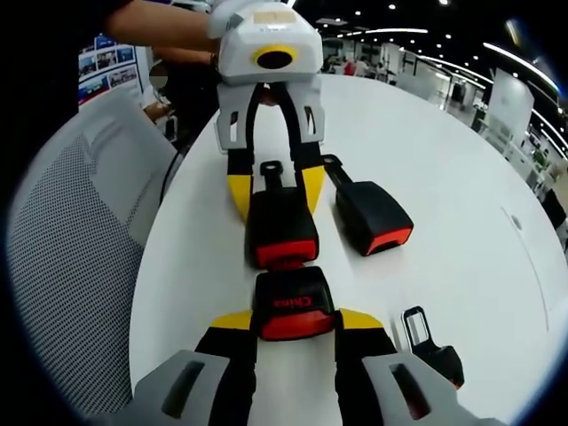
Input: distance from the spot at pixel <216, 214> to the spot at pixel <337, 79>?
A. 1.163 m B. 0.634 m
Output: A.
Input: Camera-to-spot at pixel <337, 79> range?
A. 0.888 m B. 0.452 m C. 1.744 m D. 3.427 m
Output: A.
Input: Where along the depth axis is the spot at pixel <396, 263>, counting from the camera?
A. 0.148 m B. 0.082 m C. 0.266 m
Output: A.
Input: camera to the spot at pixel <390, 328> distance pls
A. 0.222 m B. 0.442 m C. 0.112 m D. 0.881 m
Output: C.
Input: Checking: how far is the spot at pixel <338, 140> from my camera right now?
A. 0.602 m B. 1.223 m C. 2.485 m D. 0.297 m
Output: D.
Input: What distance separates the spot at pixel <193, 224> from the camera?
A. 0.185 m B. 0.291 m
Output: A.
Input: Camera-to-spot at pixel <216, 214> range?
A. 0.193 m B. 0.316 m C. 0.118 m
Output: A.
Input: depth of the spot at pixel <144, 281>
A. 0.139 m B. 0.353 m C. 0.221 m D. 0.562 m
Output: A.
